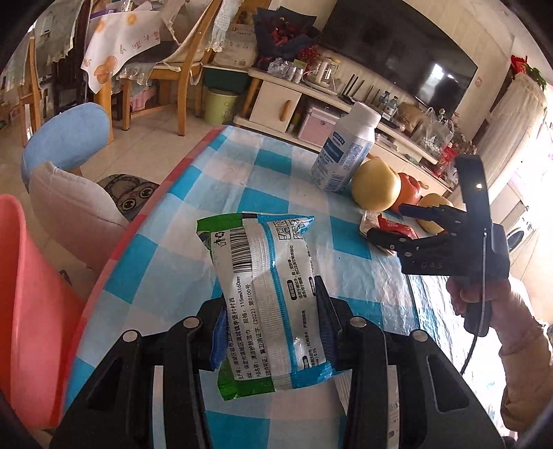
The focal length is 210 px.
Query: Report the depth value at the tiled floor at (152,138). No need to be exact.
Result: 40 inches
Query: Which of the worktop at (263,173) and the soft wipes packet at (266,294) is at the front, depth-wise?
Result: The soft wipes packet
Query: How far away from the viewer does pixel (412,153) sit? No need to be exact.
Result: 50 inches
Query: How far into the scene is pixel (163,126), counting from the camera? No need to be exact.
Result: 45 inches
